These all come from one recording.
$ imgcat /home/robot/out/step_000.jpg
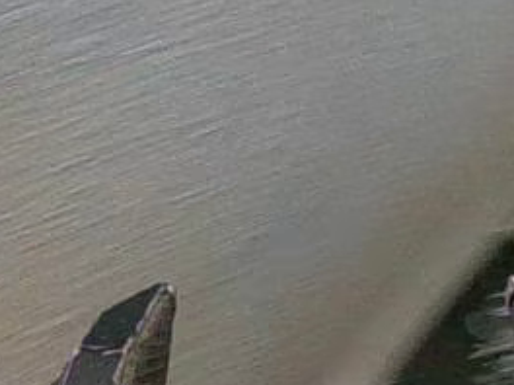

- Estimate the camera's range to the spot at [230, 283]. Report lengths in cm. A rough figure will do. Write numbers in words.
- forty-four centimetres
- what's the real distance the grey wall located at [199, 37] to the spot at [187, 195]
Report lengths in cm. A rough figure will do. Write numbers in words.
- eight centimetres
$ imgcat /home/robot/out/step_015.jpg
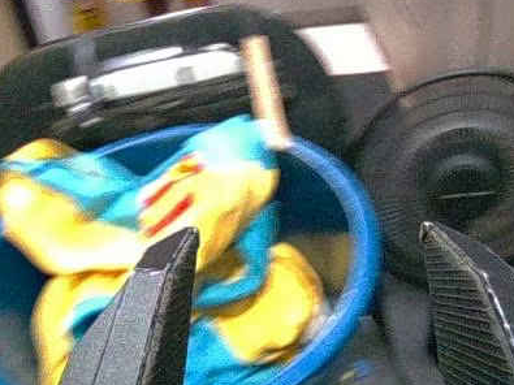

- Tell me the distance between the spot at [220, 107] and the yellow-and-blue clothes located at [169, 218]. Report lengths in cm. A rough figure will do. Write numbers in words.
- fourteen centimetres
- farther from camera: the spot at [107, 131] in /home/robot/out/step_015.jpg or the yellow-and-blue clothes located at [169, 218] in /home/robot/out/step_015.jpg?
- the spot at [107, 131] in /home/robot/out/step_015.jpg
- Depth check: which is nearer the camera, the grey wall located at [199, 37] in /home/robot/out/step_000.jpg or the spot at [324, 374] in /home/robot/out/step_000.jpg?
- the spot at [324, 374] in /home/robot/out/step_000.jpg
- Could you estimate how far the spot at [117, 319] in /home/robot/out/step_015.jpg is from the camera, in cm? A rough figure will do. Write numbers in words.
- eight centimetres
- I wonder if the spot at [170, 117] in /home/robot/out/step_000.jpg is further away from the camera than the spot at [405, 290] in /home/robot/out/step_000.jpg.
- yes
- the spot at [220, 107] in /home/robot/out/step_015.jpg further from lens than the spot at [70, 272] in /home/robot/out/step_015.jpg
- yes
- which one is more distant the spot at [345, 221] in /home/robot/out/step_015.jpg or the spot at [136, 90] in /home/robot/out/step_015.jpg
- the spot at [136, 90] in /home/robot/out/step_015.jpg
